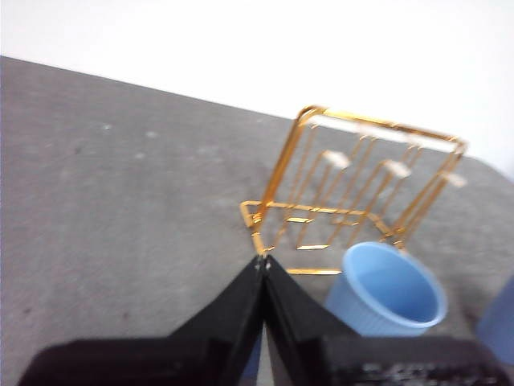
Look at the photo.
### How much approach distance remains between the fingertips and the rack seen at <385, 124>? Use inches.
roughly 11.1 inches

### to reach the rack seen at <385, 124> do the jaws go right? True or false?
true

